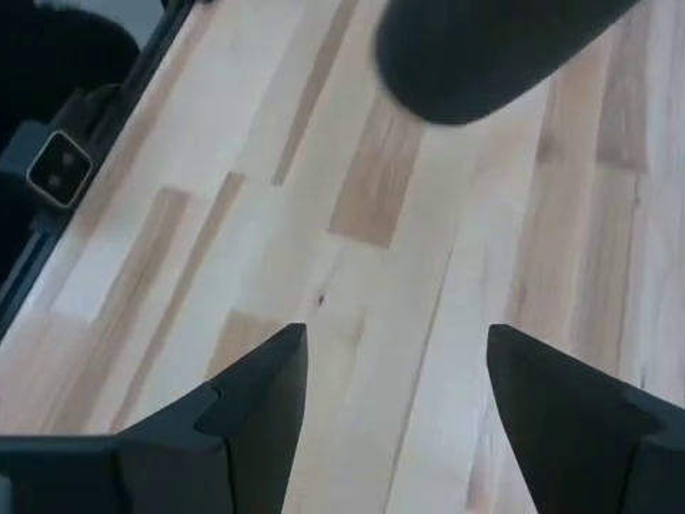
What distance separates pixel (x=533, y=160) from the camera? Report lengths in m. Roughly 0.349 m from the viewpoint.
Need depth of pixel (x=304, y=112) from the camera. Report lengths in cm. It's 37.2 cm away.
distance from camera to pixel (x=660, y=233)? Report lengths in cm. It's 32.4 cm away.
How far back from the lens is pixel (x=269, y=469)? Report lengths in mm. It's about 75 mm away.
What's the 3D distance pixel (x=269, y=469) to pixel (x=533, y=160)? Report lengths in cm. I get 33.4 cm.
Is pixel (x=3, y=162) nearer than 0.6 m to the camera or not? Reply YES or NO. YES
